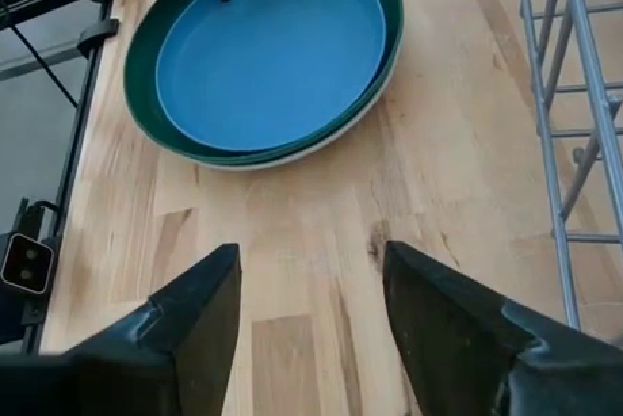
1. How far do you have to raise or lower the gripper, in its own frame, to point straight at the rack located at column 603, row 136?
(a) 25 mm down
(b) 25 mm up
b
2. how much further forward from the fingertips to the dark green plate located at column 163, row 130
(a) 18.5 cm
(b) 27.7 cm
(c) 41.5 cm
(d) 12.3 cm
b
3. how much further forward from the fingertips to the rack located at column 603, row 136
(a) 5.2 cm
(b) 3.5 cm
b
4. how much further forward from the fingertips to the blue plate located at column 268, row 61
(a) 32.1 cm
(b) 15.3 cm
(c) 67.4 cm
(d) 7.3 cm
a
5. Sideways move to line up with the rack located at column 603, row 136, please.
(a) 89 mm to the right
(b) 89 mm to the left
a
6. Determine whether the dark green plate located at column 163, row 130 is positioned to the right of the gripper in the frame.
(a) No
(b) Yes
a
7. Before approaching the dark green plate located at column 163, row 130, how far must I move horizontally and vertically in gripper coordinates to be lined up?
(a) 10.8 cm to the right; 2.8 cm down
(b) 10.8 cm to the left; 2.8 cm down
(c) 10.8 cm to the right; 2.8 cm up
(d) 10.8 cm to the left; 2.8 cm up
b
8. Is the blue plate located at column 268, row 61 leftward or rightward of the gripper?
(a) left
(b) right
a
